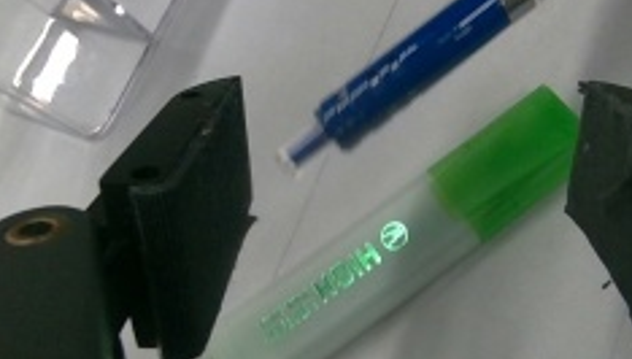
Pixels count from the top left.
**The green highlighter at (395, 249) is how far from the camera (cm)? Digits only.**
14.9

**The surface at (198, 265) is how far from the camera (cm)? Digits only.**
8.7

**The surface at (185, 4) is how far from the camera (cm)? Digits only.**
22.7

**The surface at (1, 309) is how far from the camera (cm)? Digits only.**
6.5

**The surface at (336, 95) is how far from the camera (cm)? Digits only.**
11.5

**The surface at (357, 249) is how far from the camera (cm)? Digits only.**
15.3

